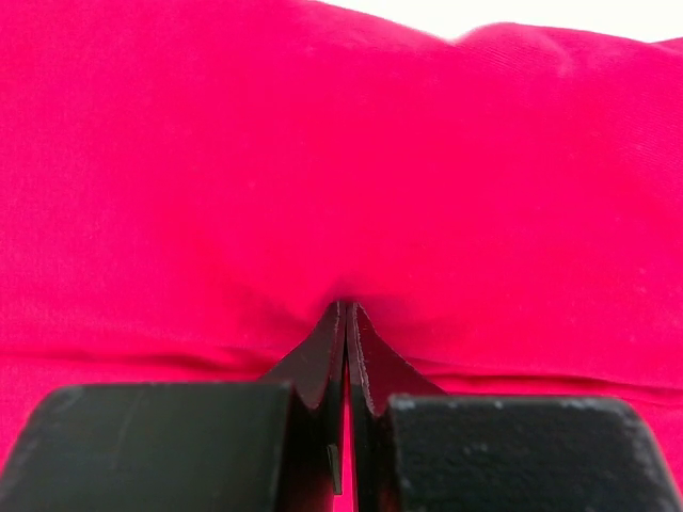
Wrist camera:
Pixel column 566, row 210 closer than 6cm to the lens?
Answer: No
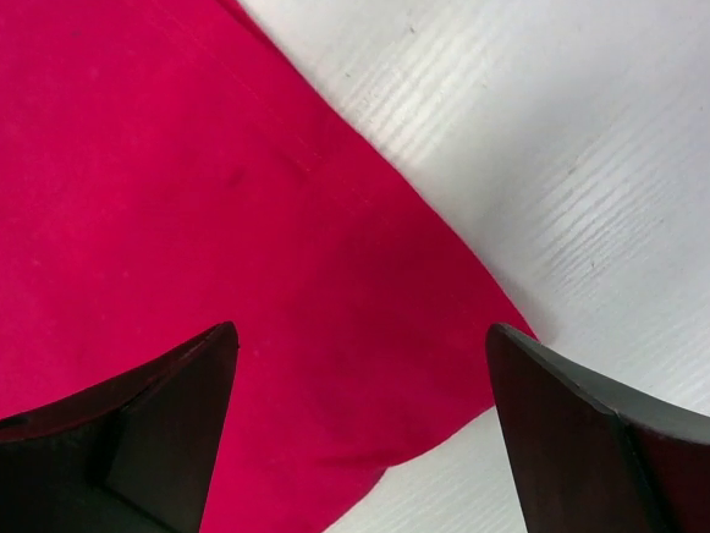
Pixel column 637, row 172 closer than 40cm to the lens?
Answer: Yes
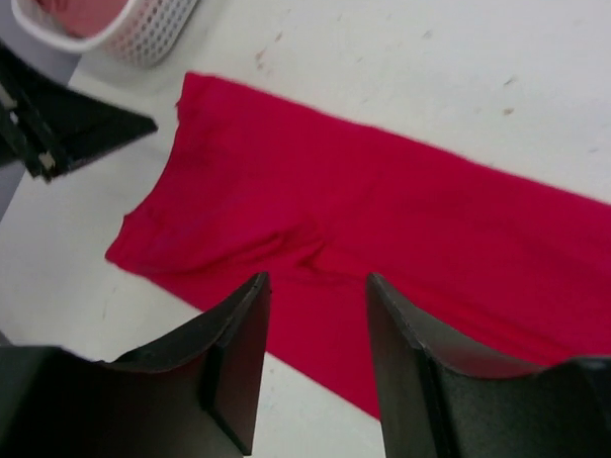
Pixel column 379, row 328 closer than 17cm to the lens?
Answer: Yes
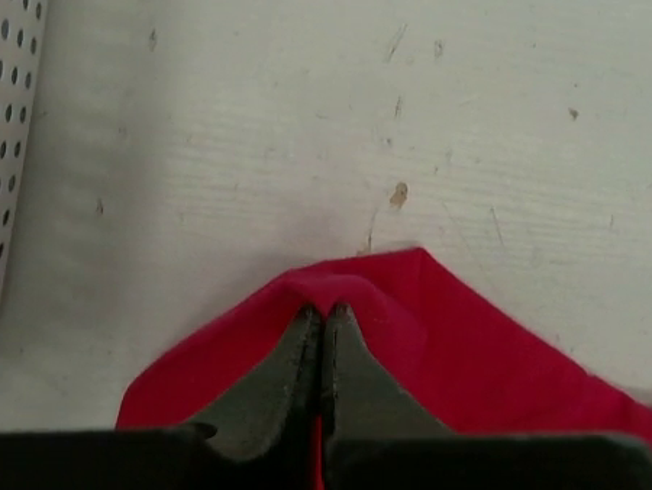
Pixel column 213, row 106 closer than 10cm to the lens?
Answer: No
